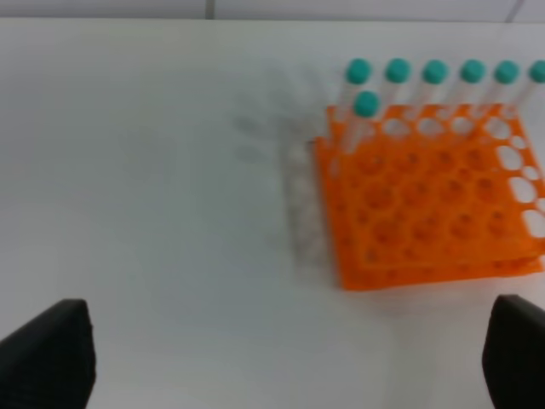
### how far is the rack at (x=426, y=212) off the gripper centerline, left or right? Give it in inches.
5.3 right

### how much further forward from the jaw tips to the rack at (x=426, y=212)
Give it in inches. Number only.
12.8

